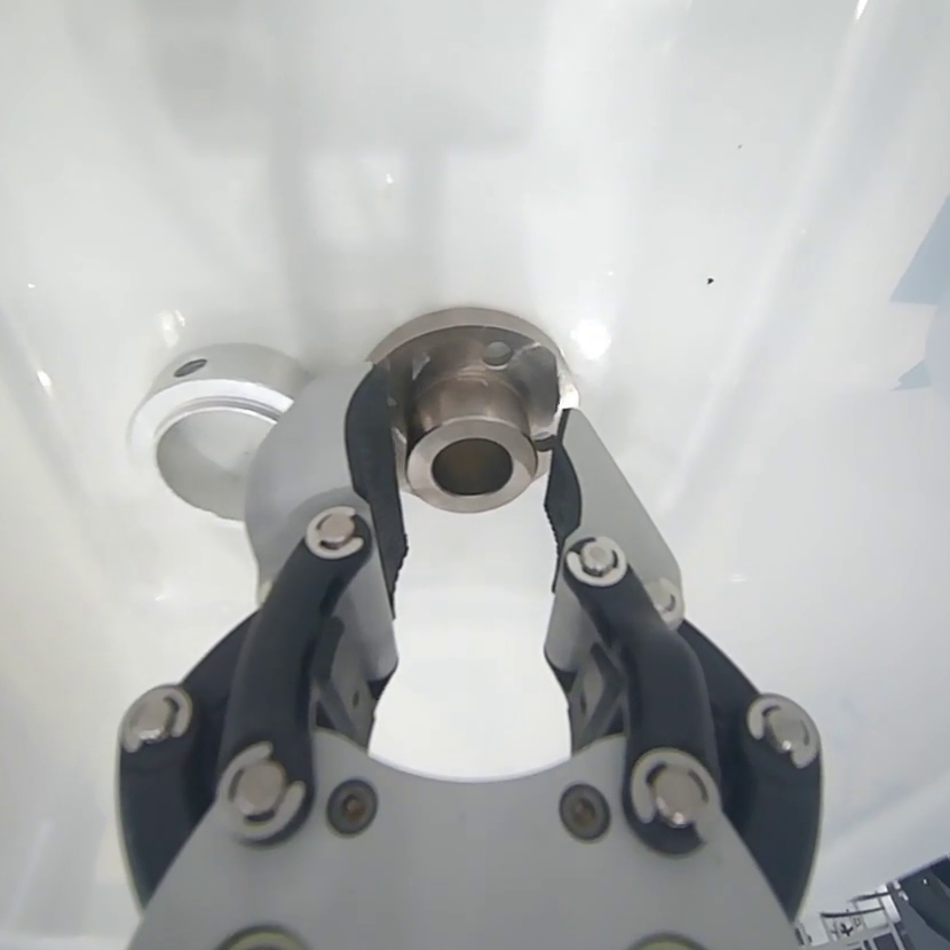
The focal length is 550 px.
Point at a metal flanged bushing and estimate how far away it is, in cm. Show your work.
Position in the image: (482, 387)
Opposite edges: (457, 311), (504, 503)
Span in pixels = sqrt((504 - 457)^2 + (503 - 311)^2) = 198 px
True span: about 4.9 cm
Depth = focal length * true span / span in pixels = 550 * 4.9 / 198 = 13.6 cm
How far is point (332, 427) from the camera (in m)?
0.110
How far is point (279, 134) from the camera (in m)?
0.101
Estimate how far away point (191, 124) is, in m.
0.098
